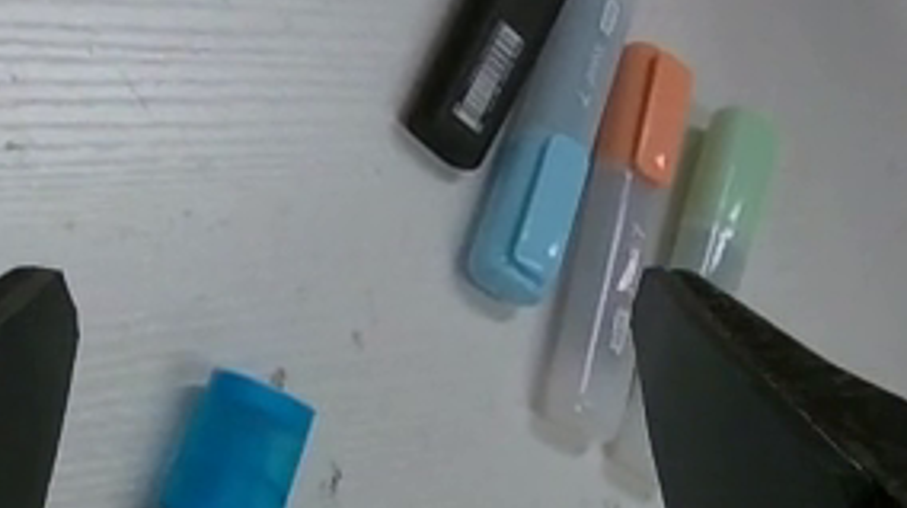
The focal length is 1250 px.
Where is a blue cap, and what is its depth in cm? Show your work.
Pixel: (231, 480)
Edges: (182, 435), (293, 476)
Size in pixels = √((293 − 182)² + (476 − 435)²) = 118 px
Actual size ≈ 2.5 cm
Depth = focal length × actual size ÷ size in pixels = 1250 × 2.5 ÷ 118 = 26.5 cm
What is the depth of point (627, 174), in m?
0.353
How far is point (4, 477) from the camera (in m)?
0.123
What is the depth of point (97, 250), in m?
0.266
